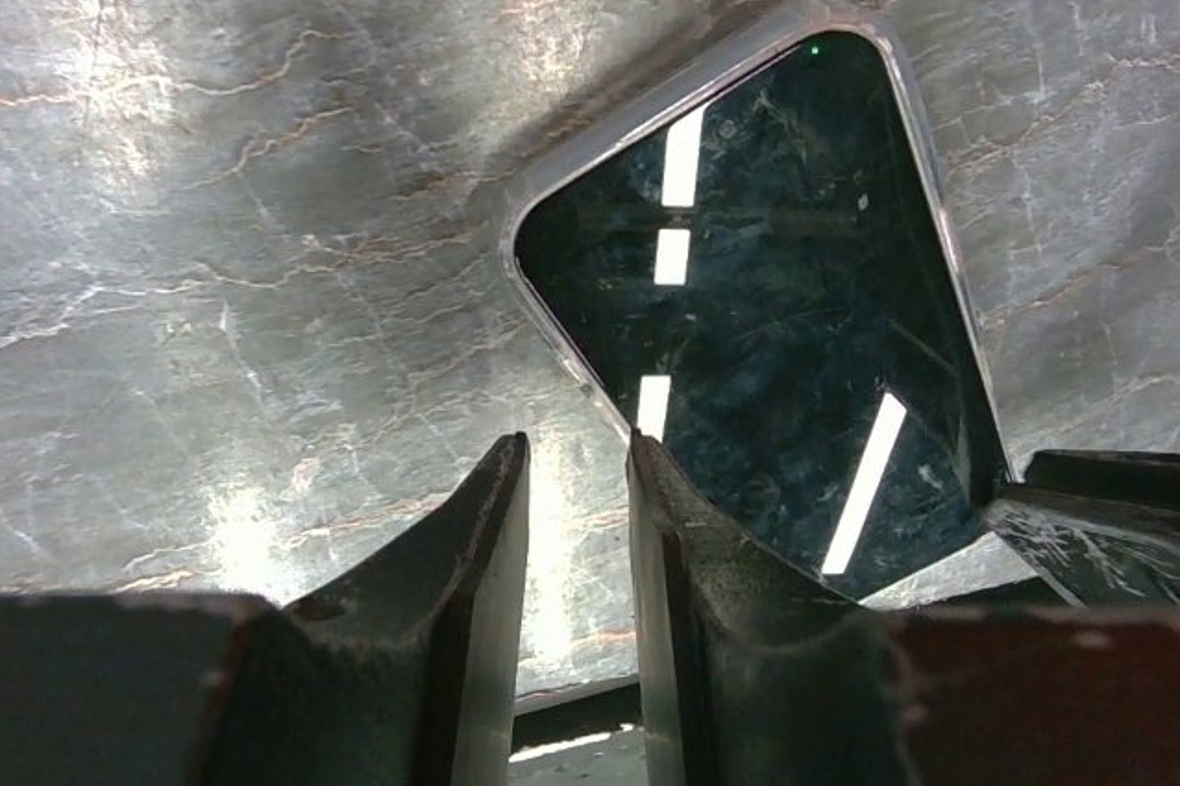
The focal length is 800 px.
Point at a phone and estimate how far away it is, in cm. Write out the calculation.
Location: (729, 245)
Opposite edges: (627, 433), (949, 226)
Size in pixels = √((949 - 627)² + (433 - 226)²) = 383 px
True size ≈ 8.0 cm
Depth = focal length · true size / size in pixels = 800 · 8.0 / 383 = 16.7 cm
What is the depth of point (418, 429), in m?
0.158
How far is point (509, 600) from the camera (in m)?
0.107
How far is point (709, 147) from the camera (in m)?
0.143
